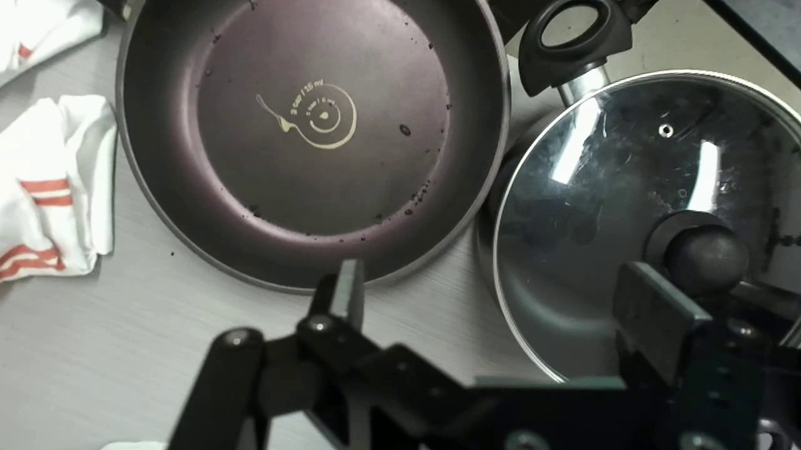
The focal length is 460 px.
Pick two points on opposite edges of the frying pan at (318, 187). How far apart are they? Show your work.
True span: about 30.6 cm
Opposite edges: (124, 146), (504, 146)
Span in pixels = 504 - 124 = 380 px
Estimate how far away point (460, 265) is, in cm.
44.4
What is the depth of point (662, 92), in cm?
33.0
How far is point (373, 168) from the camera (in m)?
0.44
